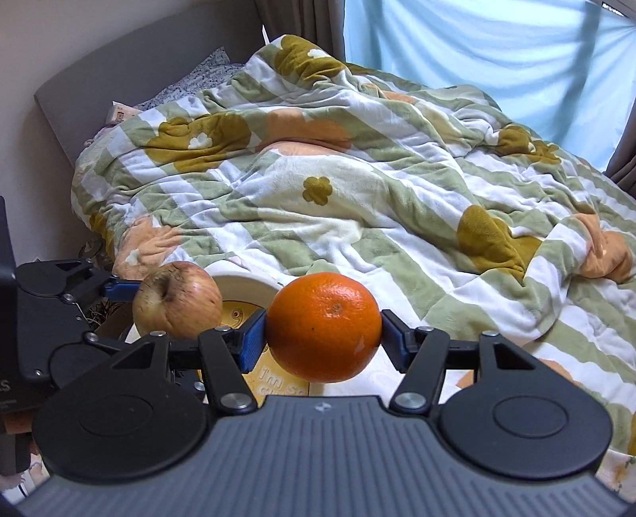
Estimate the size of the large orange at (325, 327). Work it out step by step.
Physical size: about 4.9 cm
Edges: (266, 327), (381, 327)
Size in pixels = 381 - 266 = 115 px
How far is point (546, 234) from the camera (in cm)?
51.2
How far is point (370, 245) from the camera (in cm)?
54.7
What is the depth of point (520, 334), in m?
0.35
